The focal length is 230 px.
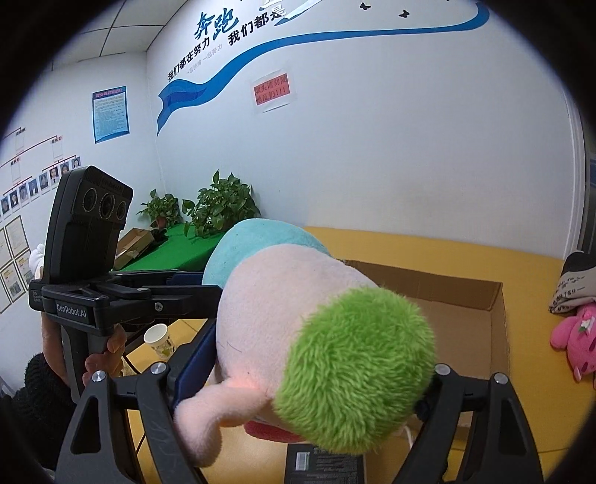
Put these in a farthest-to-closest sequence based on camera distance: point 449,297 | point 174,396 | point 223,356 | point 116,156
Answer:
point 116,156
point 449,297
point 223,356
point 174,396

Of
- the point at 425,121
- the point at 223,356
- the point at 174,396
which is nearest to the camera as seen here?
the point at 174,396

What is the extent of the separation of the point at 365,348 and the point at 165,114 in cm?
224.5

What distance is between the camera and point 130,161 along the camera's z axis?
5.216 ft

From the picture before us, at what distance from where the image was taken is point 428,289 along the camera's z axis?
0.482 metres

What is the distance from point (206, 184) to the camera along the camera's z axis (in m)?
1.521

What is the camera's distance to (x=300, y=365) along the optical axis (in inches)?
2.48

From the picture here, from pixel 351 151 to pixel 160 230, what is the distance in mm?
1352

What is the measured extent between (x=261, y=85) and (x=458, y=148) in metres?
0.968

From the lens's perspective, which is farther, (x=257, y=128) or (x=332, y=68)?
(x=257, y=128)

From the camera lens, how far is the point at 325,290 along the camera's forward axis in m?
0.084

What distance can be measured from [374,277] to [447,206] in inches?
19.39

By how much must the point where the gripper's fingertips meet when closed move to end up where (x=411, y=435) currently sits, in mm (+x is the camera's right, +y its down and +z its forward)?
(164, 224, 100)

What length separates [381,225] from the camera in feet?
3.098

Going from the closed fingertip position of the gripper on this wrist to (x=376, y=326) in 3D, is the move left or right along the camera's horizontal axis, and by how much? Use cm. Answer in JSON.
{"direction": "right", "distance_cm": 2.2}

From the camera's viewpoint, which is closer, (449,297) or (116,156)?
(449,297)

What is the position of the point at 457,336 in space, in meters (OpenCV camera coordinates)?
(0.327, 0.162, 0.372)

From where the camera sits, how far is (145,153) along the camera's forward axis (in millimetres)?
1689

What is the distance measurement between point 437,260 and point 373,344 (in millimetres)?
745

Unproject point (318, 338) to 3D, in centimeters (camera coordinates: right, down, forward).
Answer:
(0.6, 2.4, 6.5)

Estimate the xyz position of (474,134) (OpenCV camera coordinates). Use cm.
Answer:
(62.3, -43.9, 54.8)

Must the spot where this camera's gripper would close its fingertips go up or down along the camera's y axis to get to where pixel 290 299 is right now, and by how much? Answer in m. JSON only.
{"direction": "up", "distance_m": 0.021}

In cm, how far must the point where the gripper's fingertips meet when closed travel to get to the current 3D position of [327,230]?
96.8

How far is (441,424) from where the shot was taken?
44 millimetres

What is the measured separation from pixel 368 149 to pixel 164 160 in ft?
6.138

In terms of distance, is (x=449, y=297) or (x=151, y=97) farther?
(x=151, y=97)

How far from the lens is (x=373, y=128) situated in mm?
770
